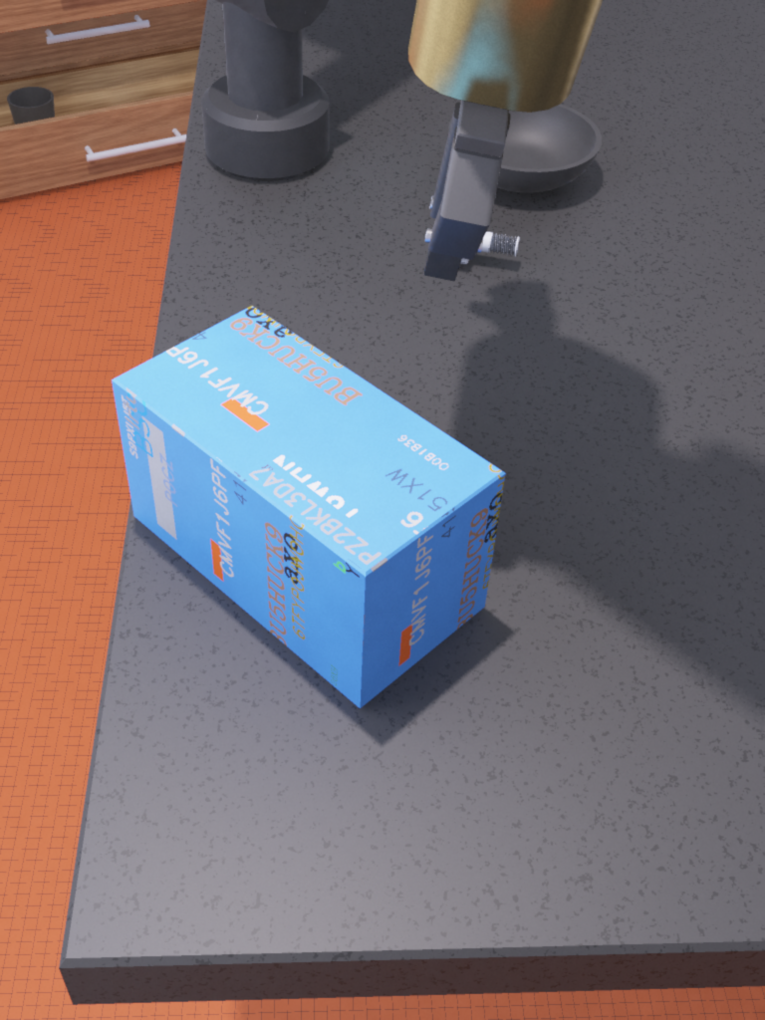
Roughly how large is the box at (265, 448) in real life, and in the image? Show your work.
True size ≈ 14.4 cm
Edge pixels: (157, 356), (467, 620)
Size in the image = √((467 − 157)² + (620 − 356)²) = 407 px
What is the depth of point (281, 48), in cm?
59.5
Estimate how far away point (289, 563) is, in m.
0.38
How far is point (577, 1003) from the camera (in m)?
1.01
